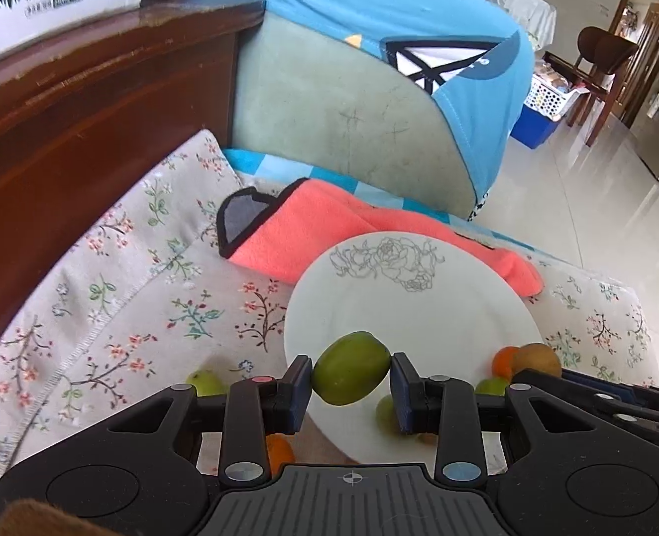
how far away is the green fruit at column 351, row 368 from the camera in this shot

13.5 cm

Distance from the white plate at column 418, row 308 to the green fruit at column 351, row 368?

15.8 cm

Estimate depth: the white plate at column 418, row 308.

28.1 cm

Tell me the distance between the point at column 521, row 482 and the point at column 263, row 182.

37.4 cm

